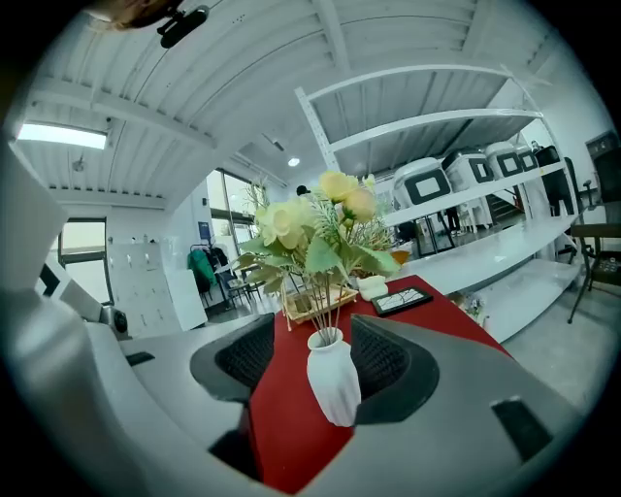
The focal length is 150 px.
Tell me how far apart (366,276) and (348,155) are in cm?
63.9

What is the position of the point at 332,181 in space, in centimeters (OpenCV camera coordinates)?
(1.9, -5.9, 12.8)

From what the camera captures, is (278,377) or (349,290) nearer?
(278,377)

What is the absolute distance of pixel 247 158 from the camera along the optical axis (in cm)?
448.2

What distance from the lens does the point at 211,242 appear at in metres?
3.182

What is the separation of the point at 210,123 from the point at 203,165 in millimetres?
651

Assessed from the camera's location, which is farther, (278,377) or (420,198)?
(420,198)

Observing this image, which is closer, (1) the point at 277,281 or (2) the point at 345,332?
(1) the point at 277,281

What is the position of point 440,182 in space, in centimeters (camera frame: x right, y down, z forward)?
(65.7, -31.9, 57.1)

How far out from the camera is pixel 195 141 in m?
1.301

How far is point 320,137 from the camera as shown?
63.9cm

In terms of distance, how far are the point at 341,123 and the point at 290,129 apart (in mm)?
3955

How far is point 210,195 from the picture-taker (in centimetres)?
370.8

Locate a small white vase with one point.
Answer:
(332, 383)

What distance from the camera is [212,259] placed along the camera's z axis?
2.782m

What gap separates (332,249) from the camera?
0.115 meters

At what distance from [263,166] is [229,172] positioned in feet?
4.276

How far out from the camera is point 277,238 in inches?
5.48
